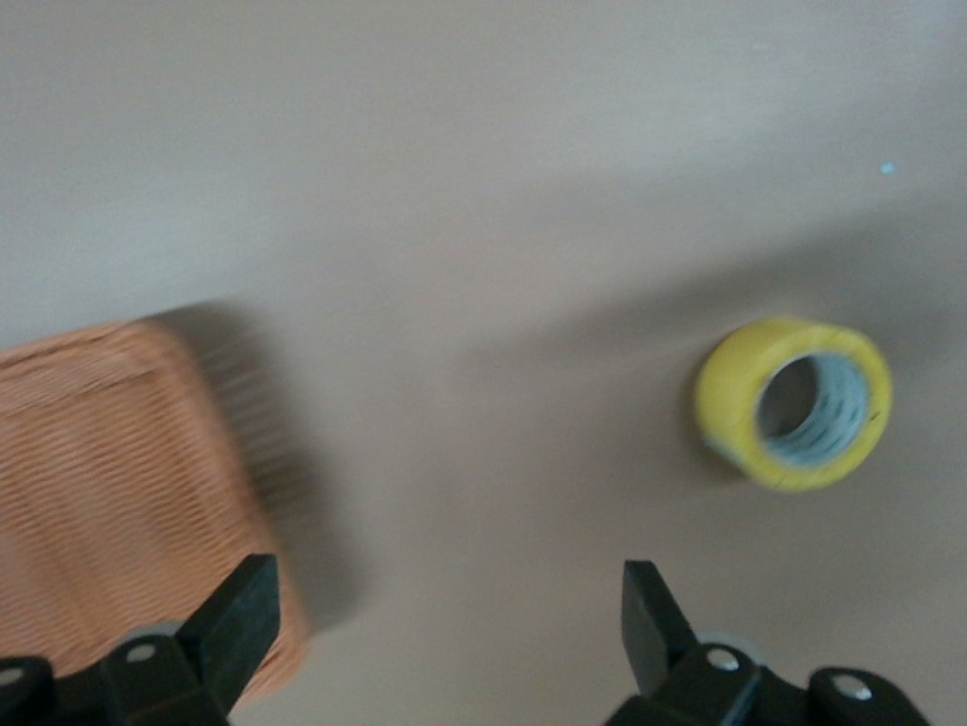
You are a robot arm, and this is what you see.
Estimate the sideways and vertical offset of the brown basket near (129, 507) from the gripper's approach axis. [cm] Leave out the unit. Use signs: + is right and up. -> -22.9, -4.9
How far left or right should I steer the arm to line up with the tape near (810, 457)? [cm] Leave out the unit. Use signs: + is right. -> 23.1
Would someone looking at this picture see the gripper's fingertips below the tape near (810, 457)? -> yes
